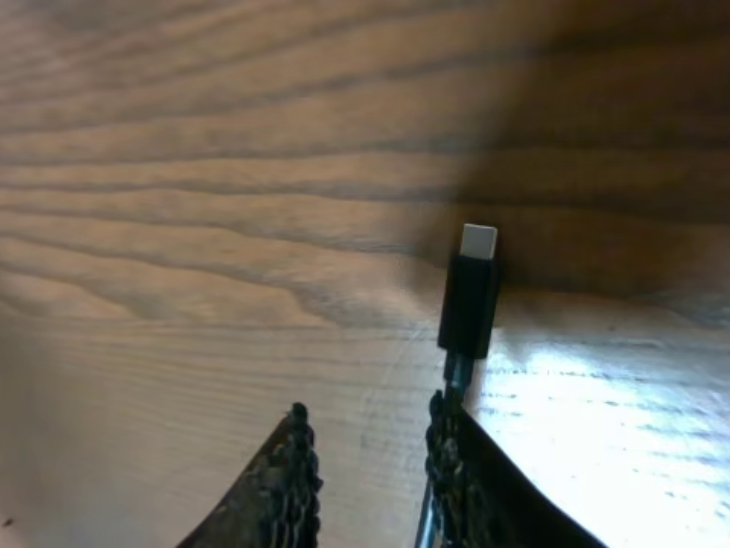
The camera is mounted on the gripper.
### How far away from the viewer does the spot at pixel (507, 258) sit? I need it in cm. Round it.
About 11 centimeters.

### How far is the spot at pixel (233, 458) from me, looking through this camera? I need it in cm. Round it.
About 18 centimeters.

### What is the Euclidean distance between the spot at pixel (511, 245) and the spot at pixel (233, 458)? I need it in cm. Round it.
About 13 centimeters.

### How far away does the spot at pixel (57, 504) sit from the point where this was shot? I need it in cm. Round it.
About 27 centimeters.

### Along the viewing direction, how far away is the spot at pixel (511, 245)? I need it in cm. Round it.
About 11 centimeters.

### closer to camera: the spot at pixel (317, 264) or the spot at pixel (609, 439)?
The spot at pixel (609, 439).

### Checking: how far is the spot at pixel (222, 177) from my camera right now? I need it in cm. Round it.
About 14 centimeters.

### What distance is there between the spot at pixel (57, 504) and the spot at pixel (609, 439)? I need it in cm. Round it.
About 29 centimeters.

